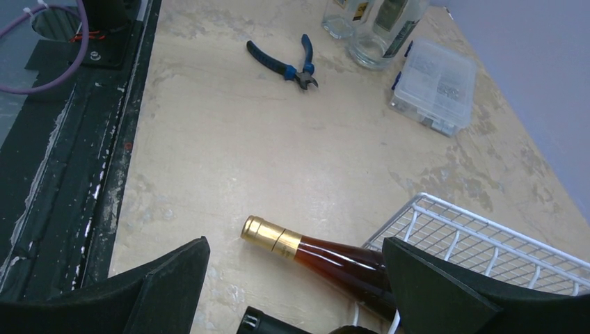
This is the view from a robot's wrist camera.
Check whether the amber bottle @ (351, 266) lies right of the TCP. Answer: yes
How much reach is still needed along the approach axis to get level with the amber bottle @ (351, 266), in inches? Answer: 3.1
